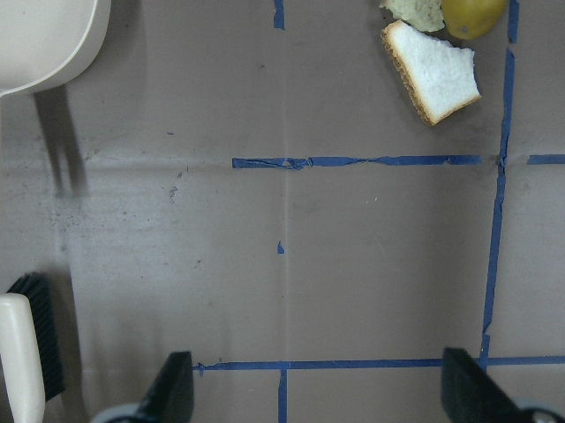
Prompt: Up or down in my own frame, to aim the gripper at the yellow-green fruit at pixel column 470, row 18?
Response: Up

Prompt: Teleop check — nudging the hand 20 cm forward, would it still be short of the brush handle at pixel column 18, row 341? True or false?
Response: True

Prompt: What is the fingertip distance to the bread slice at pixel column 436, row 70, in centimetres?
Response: 34.8 cm

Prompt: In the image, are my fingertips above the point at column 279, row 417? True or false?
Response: True

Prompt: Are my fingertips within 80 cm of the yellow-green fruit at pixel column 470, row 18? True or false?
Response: True

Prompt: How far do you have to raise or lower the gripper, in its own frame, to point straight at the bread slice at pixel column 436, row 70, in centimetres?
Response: Up 17.0 cm

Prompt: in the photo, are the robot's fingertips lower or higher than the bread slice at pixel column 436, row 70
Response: Lower

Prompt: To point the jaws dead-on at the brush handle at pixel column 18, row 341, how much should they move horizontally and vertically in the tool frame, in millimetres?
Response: Left 285 mm, down 104 mm

